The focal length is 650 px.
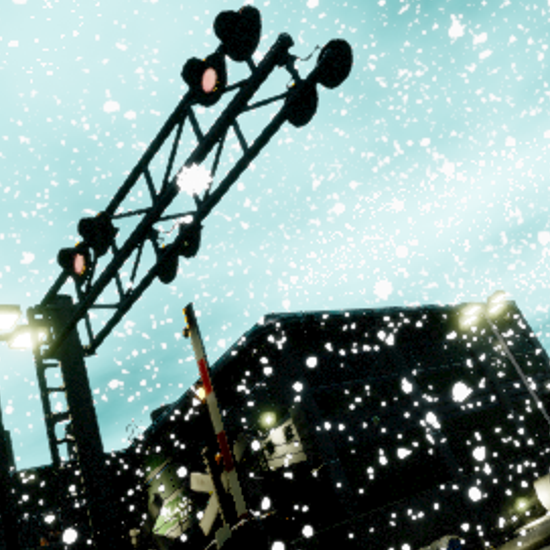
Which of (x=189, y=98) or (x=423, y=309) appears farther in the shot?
(x=423, y=309)

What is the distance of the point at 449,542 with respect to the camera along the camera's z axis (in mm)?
29805

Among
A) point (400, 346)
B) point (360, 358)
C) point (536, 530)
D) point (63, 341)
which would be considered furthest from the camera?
point (400, 346)

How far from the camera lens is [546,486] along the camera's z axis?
3667 centimetres

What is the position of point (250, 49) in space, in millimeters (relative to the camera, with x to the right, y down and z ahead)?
(-287, -2723, 7464)

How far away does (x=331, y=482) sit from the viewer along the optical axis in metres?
30.5

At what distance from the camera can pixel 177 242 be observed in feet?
34.9

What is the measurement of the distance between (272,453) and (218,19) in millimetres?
28529

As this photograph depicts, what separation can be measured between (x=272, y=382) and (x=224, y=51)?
2668cm

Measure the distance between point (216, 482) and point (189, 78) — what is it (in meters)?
6.70

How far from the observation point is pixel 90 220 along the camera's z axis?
997 centimetres

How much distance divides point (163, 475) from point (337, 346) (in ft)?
44.9

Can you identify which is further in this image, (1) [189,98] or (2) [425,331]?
(2) [425,331]

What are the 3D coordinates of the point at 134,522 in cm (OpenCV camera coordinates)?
(-811, 1409, 4214)

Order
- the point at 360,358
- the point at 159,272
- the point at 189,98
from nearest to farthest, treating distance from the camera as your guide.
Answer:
the point at 189,98, the point at 159,272, the point at 360,358

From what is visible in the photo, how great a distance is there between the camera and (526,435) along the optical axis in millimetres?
40924

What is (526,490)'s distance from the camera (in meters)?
38.3

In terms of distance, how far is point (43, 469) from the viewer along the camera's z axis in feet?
134

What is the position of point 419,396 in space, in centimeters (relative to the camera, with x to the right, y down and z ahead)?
(805, 638, 3715)

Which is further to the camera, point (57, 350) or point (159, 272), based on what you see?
point (57, 350)

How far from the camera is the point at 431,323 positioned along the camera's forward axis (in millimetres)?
42299

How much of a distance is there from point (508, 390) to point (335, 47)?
127 ft

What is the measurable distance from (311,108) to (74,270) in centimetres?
475
